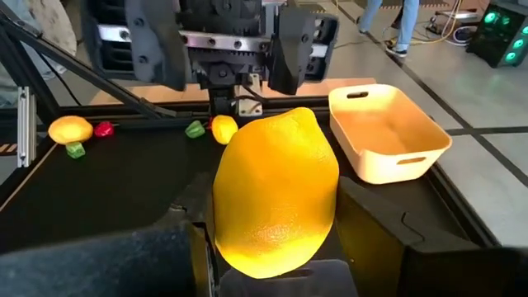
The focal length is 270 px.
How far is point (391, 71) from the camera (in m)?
2.552
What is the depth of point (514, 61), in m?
2.649
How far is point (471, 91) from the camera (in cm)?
225.2
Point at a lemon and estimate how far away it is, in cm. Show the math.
Position in the image: (277, 174)
Endpoints: (272, 116), (280, 274)
Apparent size = √((280 - 272)² + (274 - 116)²) = 158 px
True size ≈ 5.9 cm
Depth = focal length × true size / apparent size = 270 × 5.9 / 158 = 10.1 cm
